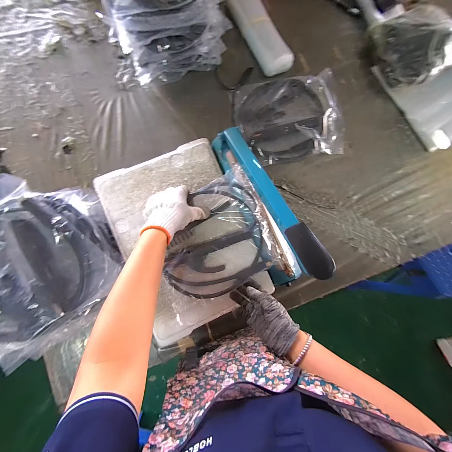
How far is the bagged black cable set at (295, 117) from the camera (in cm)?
55.8
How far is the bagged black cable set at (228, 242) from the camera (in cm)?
45.4
